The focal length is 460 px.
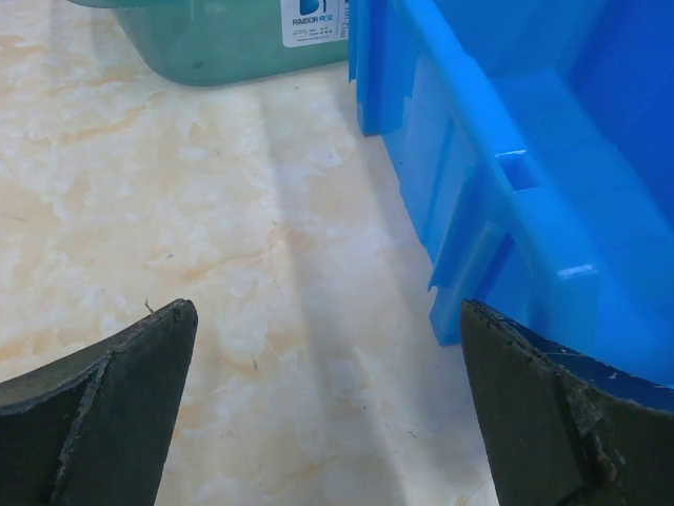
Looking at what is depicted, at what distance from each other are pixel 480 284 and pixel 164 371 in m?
0.11

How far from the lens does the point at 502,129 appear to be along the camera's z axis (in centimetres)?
13.6

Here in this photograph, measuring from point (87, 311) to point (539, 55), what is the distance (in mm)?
307

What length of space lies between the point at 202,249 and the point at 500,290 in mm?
154

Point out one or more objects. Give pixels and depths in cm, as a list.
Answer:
- white label [314, 21]: 27.1 cm

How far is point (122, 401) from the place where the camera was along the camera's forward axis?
96 mm

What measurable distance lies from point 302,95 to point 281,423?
207 millimetres

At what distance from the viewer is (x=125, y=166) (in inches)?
10.71

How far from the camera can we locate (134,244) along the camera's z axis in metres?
0.24

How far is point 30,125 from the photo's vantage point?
292 millimetres

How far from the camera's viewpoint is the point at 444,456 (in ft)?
0.61

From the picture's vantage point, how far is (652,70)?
24.2 centimetres

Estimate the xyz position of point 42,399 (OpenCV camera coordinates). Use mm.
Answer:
(-46, 23, 69)

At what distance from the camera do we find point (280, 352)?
8.27 inches

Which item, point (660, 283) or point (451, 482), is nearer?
point (451, 482)

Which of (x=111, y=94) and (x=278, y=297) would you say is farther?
(x=111, y=94)

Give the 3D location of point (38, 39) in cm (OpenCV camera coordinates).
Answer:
(-23.1, -16.5, 34.2)
